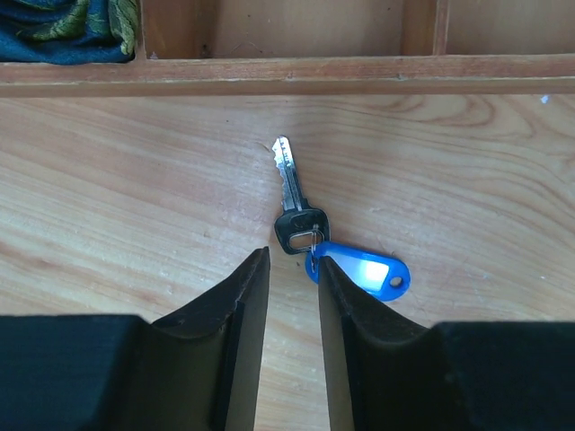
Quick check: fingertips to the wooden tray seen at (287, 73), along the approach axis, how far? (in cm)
Still 1.4cm.

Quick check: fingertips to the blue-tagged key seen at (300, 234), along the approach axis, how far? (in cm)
Still 1.5cm.

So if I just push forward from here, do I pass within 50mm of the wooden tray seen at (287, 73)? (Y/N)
N

